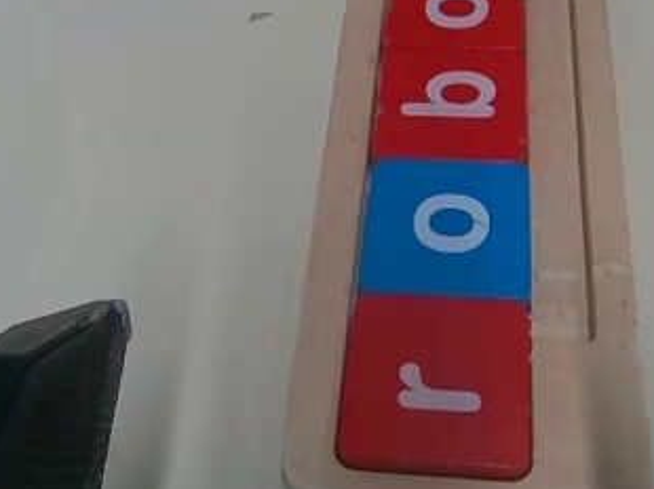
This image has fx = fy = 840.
[request] What gripper opening do I need for the blue tile near (446, 222)?
[A] 1.8 centimeters
[B] 3.1 centimeters
[C] 5.4 centimeters
[reply] B
[request] How broad is the red tile near (437, 365)?
[A] 4.7 centimeters
[B] 3.1 centimeters
[C] 7.2 centimeters
[reply] B
[request] For this image, determine the depth of the blue tile near (446, 222).
[A] 7.9 centimeters
[B] 15.8 centimeters
[reply] B
